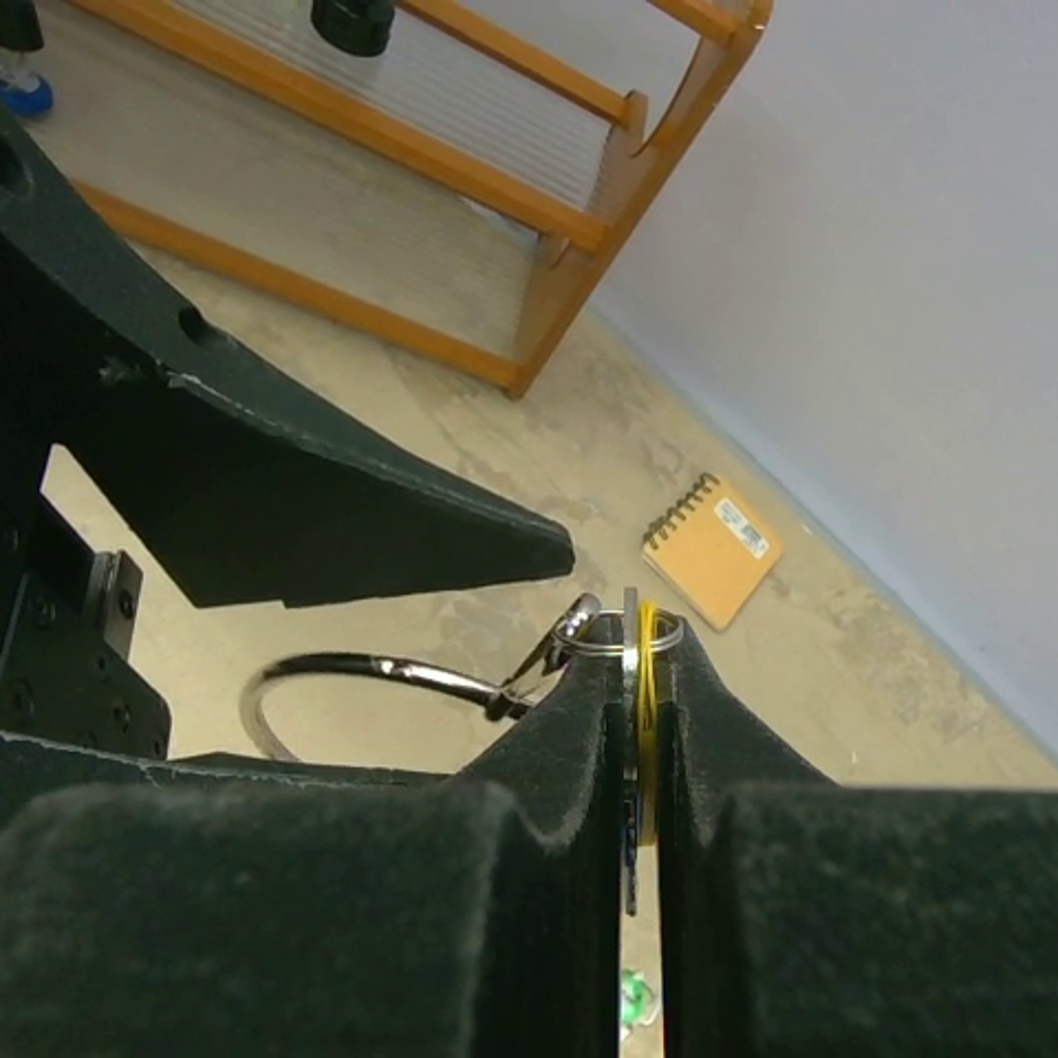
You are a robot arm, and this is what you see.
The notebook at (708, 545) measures 3.3 inches across.
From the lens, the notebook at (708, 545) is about 24.6 inches away.
